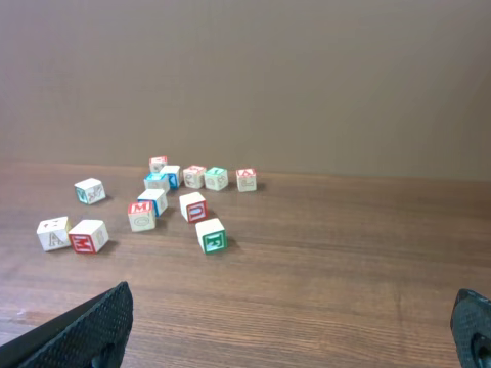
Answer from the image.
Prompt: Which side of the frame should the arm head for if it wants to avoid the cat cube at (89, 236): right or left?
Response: right

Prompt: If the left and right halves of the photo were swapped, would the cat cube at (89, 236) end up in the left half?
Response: no

